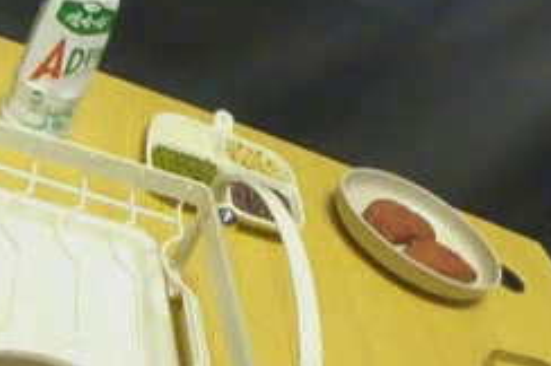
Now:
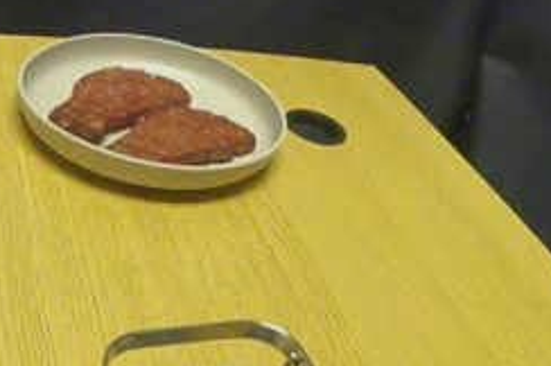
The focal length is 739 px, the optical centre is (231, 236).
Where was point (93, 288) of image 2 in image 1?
[390, 343]
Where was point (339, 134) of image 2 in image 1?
[520, 286]
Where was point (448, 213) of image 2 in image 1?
out of view
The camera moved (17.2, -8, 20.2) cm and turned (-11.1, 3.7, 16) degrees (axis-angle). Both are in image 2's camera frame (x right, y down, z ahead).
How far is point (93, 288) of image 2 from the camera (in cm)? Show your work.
In image 1: (390, 343)
Lens distortion: too large to triangulate
Depth by eye ≈ 39.6 cm
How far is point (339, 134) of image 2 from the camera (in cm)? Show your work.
In image 1: (520, 286)
Lens distortion: too large to triangulate
Depth by eye ≈ 62.3 cm
